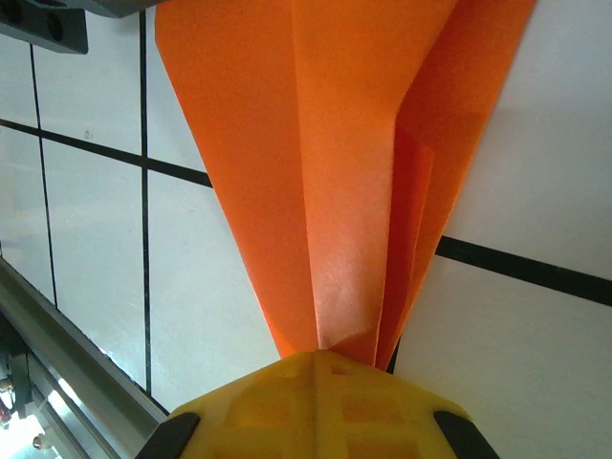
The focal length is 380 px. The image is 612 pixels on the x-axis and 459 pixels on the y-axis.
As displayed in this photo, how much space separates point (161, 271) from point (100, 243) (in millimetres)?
47

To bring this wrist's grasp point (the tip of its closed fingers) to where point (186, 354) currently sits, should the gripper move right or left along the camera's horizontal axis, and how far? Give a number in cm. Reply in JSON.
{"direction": "left", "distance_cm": 4.5}

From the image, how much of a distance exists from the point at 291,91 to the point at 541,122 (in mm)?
49

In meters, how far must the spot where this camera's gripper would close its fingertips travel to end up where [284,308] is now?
0.017

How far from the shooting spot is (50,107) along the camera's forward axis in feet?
0.576

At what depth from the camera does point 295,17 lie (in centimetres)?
7.4

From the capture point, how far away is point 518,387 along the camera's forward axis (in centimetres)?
6.8

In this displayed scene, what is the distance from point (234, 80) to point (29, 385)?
1.010 ft

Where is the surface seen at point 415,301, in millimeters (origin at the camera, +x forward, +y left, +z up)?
(76, -22, -14)

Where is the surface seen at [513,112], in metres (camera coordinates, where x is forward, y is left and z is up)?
(0.061, -0.034, 0.020)

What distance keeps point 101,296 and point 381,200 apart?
0.154 metres

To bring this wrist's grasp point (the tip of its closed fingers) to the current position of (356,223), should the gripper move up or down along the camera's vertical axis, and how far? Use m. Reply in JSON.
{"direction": "up", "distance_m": 0.036}

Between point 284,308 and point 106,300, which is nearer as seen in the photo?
point 284,308

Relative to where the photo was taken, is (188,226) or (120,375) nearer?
(188,226)

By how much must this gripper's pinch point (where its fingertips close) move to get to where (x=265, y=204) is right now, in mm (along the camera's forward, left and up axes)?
(1, 12, 42)

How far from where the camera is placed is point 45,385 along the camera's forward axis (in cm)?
25.8

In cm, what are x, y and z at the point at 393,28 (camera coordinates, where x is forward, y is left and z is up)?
(6.4, -1.5, 3.5)

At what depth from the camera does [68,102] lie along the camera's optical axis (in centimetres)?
16.3

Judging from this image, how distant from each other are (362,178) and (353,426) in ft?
0.142

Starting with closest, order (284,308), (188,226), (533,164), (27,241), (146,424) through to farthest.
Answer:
(533,164)
(284,308)
(188,226)
(146,424)
(27,241)

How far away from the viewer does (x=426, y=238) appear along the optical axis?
2.77 inches

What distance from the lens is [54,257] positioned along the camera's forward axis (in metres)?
0.205

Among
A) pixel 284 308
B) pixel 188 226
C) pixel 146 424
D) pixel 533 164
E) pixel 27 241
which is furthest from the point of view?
pixel 27 241

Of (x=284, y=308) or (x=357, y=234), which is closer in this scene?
(x=357, y=234)

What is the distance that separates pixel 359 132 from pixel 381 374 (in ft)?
0.158

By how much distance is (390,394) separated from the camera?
70mm

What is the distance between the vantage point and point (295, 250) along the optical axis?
9.1cm
